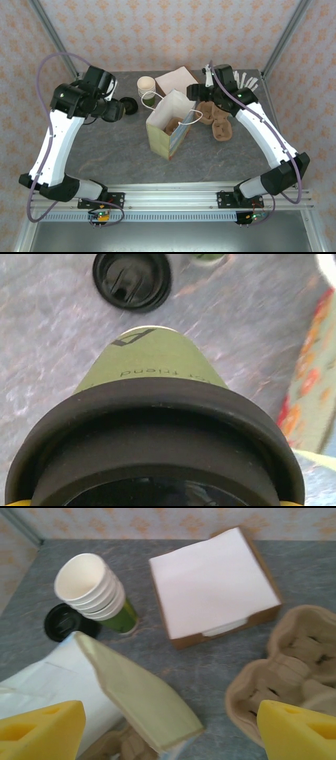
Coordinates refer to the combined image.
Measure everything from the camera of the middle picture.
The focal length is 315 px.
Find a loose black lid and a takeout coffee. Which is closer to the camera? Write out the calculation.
Loose black lid: pixel (131, 274), depth ≈ 39.1 cm
Takeout coffee: pixel (153, 410), depth ≈ 7.7 cm
Comparison: 7.7 < 39.1
Answer: takeout coffee
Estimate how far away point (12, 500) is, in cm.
8.9
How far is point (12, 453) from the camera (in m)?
0.439
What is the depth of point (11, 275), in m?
0.458
